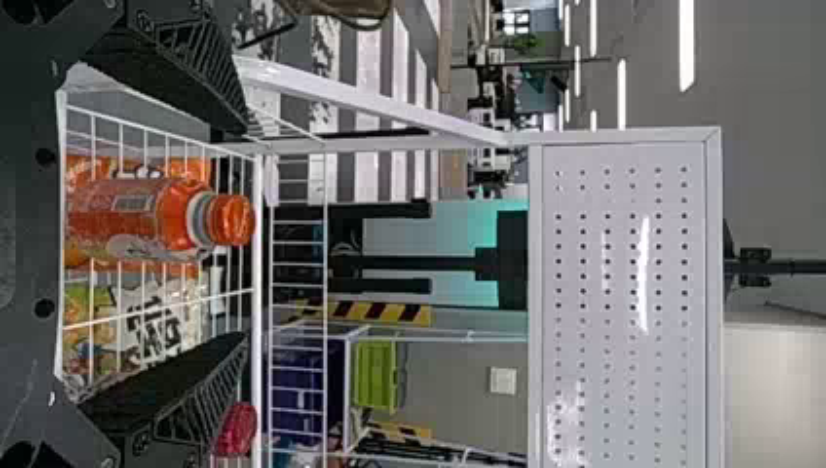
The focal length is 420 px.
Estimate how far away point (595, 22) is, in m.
6.683
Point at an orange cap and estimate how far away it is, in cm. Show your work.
Position in the image: (230, 225)
Edges: (230, 195), (230, 244)
Apparent span = 244 − 195 = 49 px
Real span ≈ 3.5 cm
Distance = focal length × real span ÷ apparent span = 420 × 3.5 ÷ 49 = 30.0 cm
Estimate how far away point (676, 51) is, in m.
3.812
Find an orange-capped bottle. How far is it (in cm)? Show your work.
Position in the image: (147, 219)
Edges: (69, 221), (254, 221)
Apparent span = 254 − 69 = 185 px
Real span ≈ 13.2 cm
Distance = focal length × real span ÷ apparent span = 420 × 13.2 ÷ 185 = 30.0 cm
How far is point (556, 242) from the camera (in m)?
0.461
